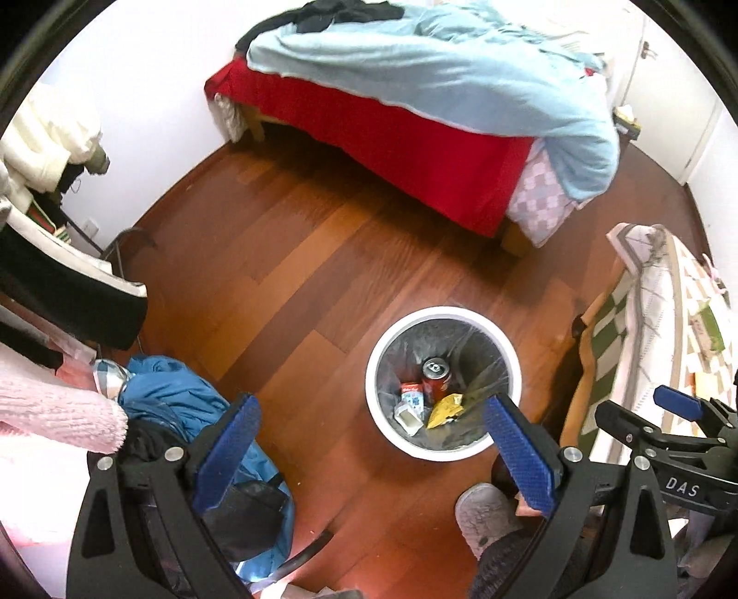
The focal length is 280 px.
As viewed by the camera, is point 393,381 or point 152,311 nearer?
point 393,381

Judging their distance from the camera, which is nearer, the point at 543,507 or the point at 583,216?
the point at 543,507

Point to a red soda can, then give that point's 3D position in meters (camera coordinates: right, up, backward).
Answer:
(436, 376), at (0.136, -0.133, -0.584)

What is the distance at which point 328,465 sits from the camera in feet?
2.057

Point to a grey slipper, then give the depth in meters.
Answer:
[485, 512], 0.487 meters

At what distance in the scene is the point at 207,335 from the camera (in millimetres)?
801

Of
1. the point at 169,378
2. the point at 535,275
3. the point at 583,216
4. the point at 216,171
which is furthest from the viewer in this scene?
the point at 216,171

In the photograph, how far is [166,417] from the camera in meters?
0.441

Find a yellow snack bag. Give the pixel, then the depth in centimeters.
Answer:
(444, 409), 57.5 centimeters

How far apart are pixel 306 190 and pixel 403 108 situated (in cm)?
56.7

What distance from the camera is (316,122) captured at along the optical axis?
32.84 inches

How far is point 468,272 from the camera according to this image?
2.719 feet

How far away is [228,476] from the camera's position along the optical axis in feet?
0.256

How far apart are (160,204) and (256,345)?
3.510 ft

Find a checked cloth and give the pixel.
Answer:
(664, 332)

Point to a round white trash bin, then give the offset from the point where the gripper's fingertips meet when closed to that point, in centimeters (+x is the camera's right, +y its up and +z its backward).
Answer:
[383, 350], offset (1.8, -2.7, -33.8)

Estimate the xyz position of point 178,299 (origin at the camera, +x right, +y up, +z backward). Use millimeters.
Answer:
(-720, 53, -872)

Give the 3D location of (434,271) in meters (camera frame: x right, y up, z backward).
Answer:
(0.187, 0.128, -0.836)

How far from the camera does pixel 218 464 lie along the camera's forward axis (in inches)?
2.91

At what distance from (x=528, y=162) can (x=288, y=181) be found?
0.939 metres

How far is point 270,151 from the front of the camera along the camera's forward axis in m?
1.203

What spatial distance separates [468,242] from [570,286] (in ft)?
1.286
